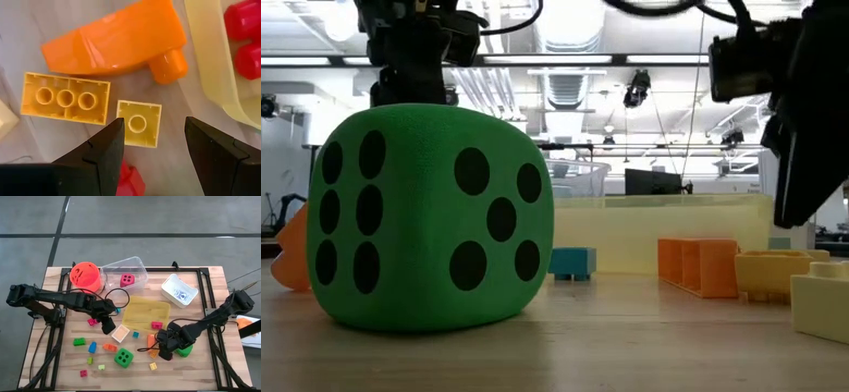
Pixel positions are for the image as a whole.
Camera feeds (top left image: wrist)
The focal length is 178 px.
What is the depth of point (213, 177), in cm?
7.5
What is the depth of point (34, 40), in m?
0.16
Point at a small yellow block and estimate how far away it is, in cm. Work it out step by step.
Location: (138, 123)
Edges: (135, 145), (140, 102)
Span in the image = sqrt((140 - 135)^2 + (145 - 102)^2) = 43 px
True span: about 3.3 cm
Depth = focal length * true span / span in the image = 178 * 3.3 / 43 = 13.7 cm
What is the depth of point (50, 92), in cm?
13.6
